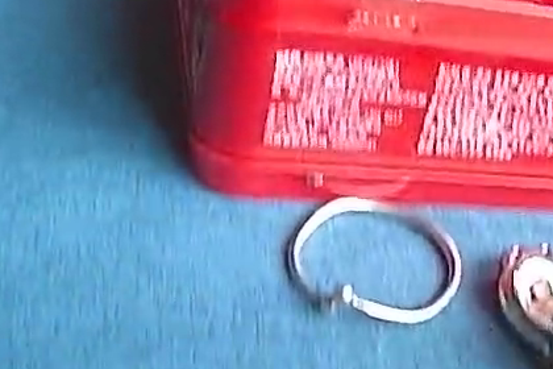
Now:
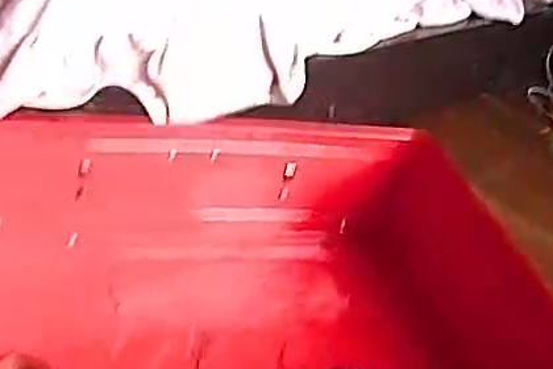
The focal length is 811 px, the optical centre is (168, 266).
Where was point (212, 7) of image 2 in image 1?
out of view
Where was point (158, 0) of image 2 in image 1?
out of view
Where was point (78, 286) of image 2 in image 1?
out of view
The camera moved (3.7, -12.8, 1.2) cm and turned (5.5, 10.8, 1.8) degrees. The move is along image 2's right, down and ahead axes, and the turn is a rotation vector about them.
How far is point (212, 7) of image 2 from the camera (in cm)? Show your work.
In image 1: out of view, so can't triangulate
Depth ≈ 107.8 cm
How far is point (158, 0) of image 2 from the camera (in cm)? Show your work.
In image 1: out of view, so can't triangulate
Depth ≈ 101.6 cm
